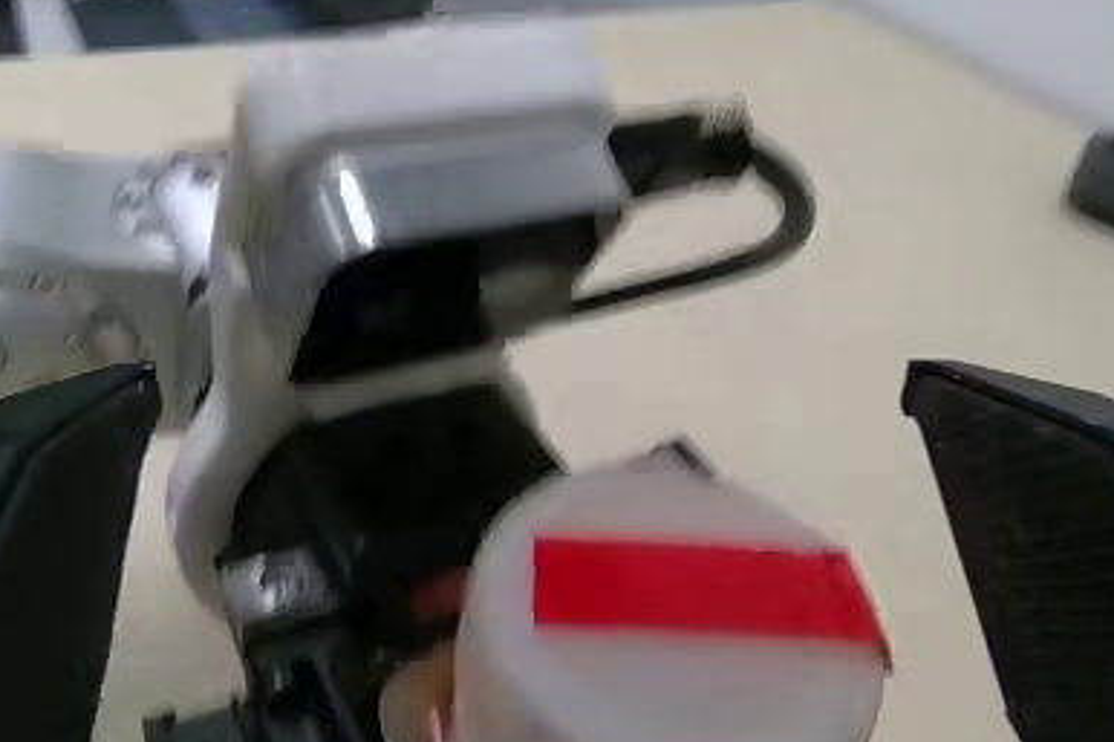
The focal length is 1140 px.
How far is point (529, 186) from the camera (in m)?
0.14
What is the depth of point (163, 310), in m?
0.22
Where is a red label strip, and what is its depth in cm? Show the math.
Position in the image: (595, 584)
Edge pixels: (535, 572), (874, 606)
Size in pixels = √((874 - 535)² + (606 - 572)²) = 341 px
Physical size ≈ 3.2 cm
Depth = focal length × physical size / size in pixels = 1140 × 3.2 / 341 = 10.7 cm
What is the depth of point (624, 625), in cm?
10.3
